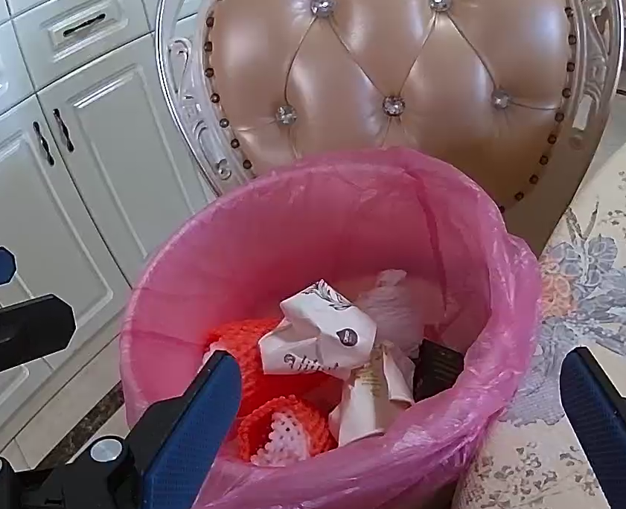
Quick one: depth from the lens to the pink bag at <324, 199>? It's roughly 35.5 centimetres from the lens.
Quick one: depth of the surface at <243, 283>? It's roughly 38.2 centimetres from the lens.
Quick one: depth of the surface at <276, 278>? It's roughly 39.9 centimetres from the lens.
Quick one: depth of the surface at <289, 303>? It's roughly 32.3 centimetres from the lens.
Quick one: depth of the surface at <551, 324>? It's roughly 24.5 centimetres from the lens.
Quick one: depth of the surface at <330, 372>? It's roughly 32.2 centimetres from the lens.
